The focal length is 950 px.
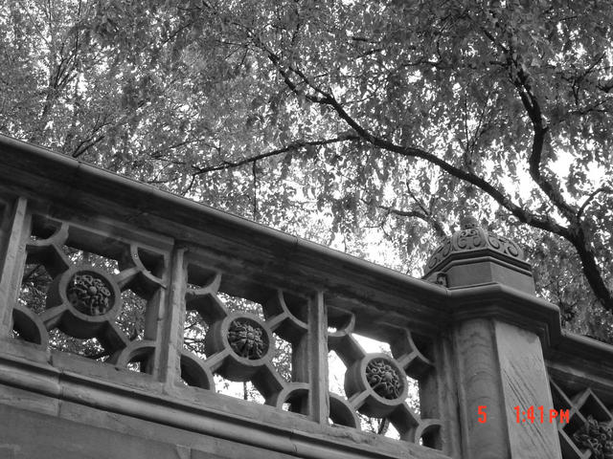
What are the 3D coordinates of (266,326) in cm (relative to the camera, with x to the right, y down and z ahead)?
(-17, 41, 404)

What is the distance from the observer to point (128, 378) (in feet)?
11.5

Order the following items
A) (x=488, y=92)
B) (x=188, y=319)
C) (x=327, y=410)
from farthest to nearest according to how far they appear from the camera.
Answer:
(x=188, y=319)
(x=488, y=92)
(x=327, y=410)

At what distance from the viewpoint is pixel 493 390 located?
434 centimetres

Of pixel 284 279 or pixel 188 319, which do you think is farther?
pixel 188 319

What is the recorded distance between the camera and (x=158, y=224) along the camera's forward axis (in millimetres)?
4062

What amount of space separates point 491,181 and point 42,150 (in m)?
9.02

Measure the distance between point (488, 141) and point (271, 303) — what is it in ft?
22.6

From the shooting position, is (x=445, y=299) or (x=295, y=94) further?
(x=295, y=94)

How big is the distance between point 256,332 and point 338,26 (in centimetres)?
780

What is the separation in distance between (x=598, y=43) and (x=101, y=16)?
5130 mm

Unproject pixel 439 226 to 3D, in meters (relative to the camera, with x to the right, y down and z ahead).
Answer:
(1.77, -0.04, 12.67)

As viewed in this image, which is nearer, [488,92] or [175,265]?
[175,265]

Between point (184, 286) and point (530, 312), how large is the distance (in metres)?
1.76

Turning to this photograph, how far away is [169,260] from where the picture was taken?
13.3 feet

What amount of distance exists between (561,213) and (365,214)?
11.0 ft

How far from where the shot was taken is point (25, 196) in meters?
3.81

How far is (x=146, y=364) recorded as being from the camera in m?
3.71

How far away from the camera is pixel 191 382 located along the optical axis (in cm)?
380

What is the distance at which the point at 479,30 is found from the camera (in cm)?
894

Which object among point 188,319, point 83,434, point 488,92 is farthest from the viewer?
point 188,319

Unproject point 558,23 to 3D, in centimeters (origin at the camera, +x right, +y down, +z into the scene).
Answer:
(263, -215, 990)

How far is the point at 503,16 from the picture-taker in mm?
8641
